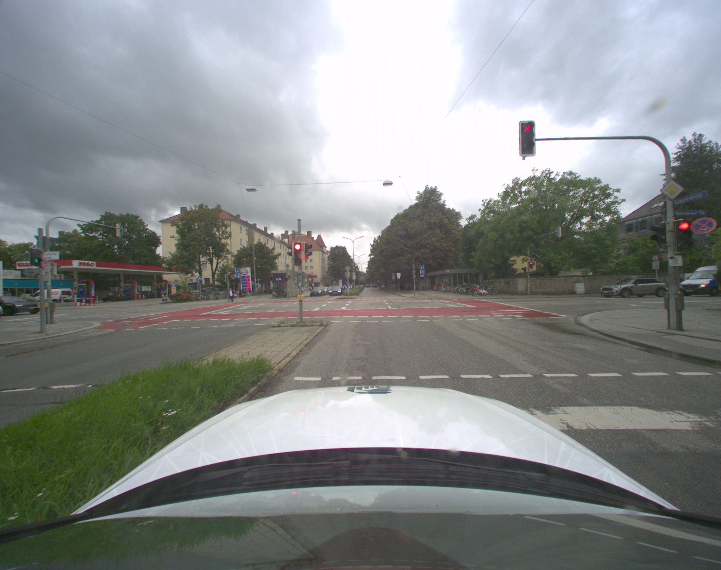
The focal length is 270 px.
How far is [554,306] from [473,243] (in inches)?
961

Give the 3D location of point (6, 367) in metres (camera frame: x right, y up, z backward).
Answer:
(-7.98, -1.84, -6.00)

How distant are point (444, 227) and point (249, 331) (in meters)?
44.2

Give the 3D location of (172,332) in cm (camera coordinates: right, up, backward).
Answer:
(-736, -184, -1027)

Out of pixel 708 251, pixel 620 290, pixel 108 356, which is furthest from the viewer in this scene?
pixel 620 290

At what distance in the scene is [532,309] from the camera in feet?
46.9

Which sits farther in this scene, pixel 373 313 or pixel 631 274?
pixel 631 274

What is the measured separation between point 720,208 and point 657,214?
26.4 ft

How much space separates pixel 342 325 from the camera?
1005 cm

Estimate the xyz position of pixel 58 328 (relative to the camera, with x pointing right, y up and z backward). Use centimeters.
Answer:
(-1318, -189, -1157)

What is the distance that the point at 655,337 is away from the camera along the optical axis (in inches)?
269

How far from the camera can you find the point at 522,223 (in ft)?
83.7

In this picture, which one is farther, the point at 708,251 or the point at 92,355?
the point at 708,251

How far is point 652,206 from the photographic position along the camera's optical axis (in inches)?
1560

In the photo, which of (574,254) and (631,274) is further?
(574,254)

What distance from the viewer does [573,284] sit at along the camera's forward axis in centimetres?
2708

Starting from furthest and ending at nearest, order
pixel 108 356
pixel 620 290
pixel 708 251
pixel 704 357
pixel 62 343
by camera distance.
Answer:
pixel 620 290 → pixel 708 251 → pixel 62 343 → pixel 108 356 → pixel 704 357

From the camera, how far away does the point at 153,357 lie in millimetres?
6331

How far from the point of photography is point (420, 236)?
4749cm

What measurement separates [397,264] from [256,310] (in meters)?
39.3

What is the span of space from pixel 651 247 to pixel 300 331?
159 ft

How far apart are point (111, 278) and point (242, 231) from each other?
27.4 m

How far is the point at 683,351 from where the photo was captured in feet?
18.8
